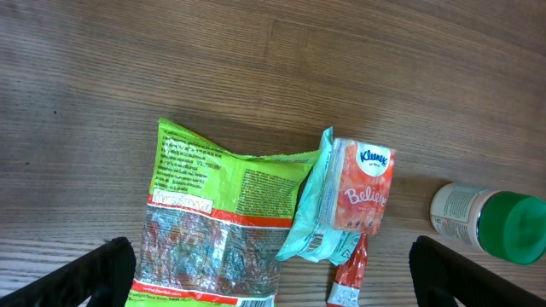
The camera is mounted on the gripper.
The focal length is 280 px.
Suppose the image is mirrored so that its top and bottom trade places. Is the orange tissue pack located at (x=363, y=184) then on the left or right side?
right
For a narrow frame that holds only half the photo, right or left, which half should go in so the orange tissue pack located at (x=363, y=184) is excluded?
left
